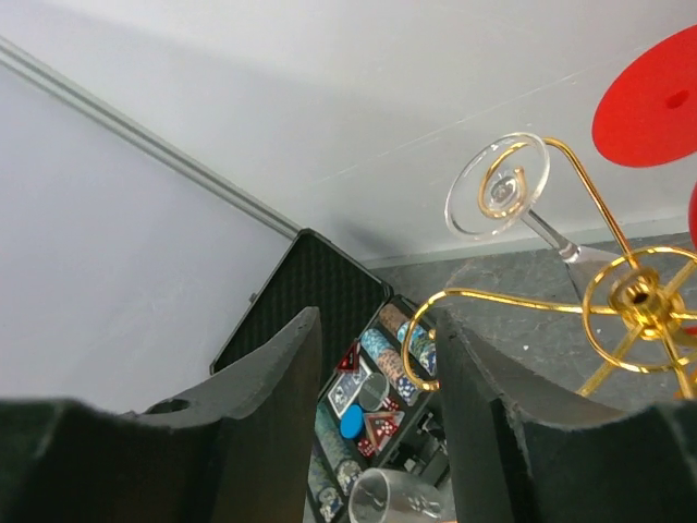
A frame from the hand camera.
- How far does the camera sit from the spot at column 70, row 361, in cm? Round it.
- 79 centimetres
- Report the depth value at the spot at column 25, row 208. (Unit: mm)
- 769 millimetres
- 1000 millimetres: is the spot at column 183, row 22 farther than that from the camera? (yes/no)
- no
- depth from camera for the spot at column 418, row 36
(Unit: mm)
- 458 millimetres
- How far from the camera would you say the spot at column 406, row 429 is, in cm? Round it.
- 63 centimetres
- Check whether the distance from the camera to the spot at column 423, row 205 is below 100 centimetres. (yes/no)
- yes
